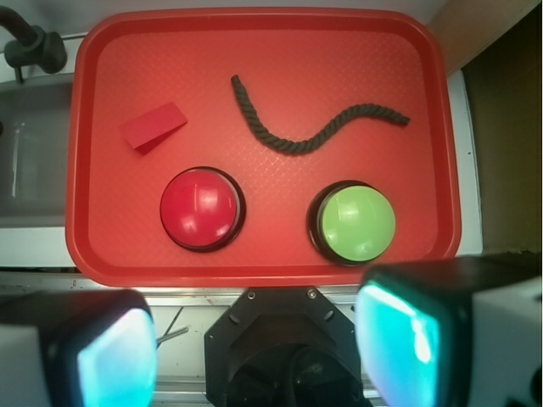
### Does the red tray near x=255, y=51 or the green button near x=356, y=222 sit farther from the camera?
I think the red tray.

### Using depth, how far is the red tray near x=255, y=51 from the green button near x=356, y=222 in millimetres?
They're about 219 millimeters apart.

### distance camera the surface at x=501, y=112
Use millimetres.
Maybe 275 millimeters.

